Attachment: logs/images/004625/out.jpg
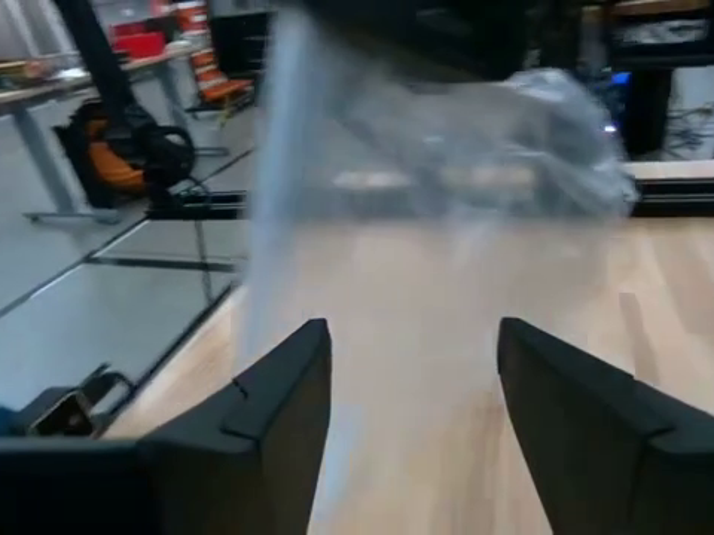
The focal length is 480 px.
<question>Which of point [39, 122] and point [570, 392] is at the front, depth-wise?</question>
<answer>point [570, 392]</answer>
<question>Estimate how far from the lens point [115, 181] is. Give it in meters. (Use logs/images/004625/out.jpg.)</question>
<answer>2.91 meters</answer>
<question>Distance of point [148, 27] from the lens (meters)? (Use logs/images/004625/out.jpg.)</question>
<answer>3.51 meters</answer>
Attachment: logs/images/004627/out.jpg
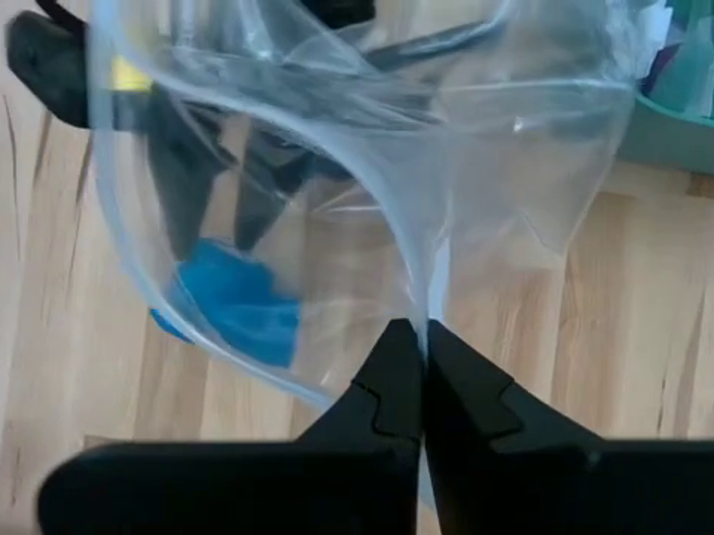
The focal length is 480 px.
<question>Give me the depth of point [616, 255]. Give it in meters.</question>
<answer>0.29 meters</answer>
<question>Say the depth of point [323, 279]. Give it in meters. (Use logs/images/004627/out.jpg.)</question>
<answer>0.31 meters</answer>
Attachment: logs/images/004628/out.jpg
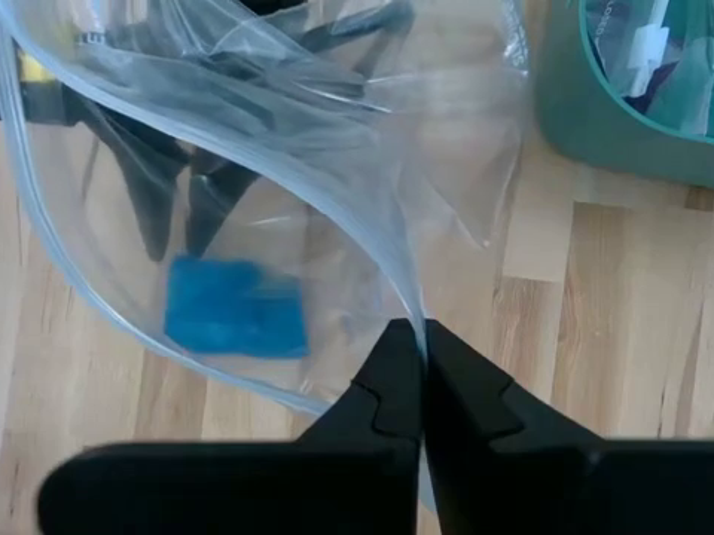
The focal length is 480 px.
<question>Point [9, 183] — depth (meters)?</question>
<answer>0.33 meters</answer>
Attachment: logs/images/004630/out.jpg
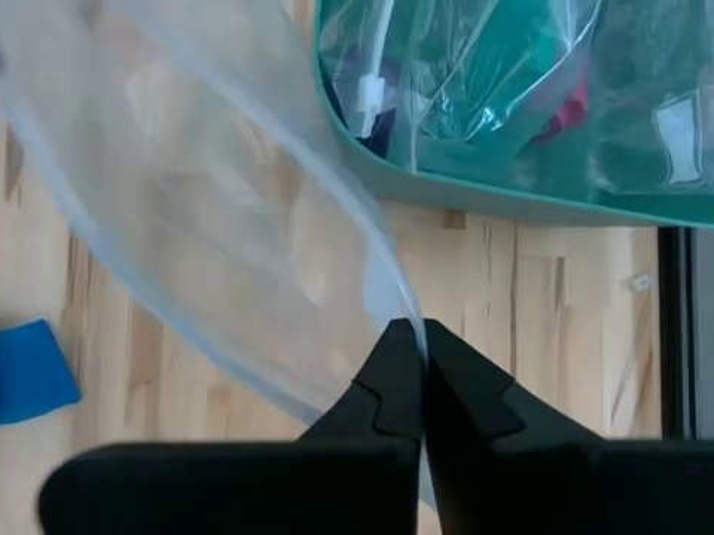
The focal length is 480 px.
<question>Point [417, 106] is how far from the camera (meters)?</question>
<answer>0.20 meters</answer>
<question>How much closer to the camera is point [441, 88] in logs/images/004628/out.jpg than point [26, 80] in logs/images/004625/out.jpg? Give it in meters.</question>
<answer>2.32 meters</answer>
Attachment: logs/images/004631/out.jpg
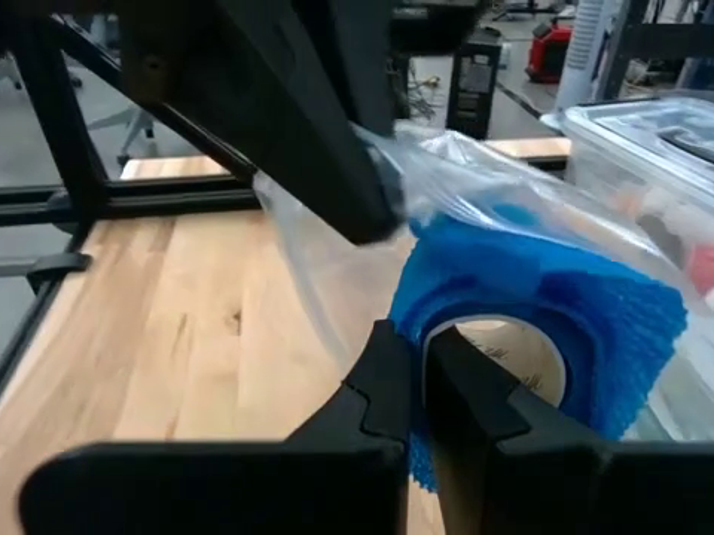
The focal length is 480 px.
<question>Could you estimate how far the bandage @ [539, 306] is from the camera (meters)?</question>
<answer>0.10 meters</answer>
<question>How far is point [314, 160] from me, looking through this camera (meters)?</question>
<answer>0.11 meters</answer>
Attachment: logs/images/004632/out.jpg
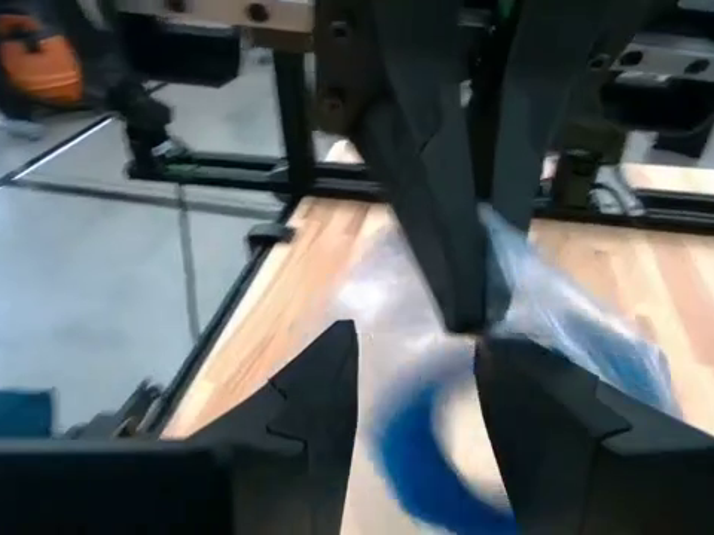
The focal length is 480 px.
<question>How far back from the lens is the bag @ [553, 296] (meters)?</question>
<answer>0.09 meters</answer>
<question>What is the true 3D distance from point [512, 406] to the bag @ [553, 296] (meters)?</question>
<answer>0.02 meters</answer>
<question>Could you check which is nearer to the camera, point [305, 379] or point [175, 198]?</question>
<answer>point [305, 379]</answer>
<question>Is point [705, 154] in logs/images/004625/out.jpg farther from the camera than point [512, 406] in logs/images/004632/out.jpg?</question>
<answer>yep</answer>
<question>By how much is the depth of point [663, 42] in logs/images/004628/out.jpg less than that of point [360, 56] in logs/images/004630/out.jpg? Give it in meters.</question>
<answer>0.03 meters</answer>
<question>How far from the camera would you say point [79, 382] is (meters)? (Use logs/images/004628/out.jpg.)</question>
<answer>0.32 meters</answer>
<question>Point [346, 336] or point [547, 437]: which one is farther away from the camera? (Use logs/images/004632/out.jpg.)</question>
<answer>point [346, 336]</answer>
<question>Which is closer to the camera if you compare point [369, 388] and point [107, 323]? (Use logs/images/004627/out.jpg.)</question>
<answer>point [369, 388]</answer>
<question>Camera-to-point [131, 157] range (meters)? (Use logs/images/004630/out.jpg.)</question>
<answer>0.29 meters</answer>
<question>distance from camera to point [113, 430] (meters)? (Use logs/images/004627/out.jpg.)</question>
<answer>0.32 meters</answer>
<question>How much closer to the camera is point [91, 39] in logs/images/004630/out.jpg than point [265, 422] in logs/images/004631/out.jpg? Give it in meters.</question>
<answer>0.09 meters</answer>
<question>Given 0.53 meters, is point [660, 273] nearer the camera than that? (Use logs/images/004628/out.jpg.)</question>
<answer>yep</answer>
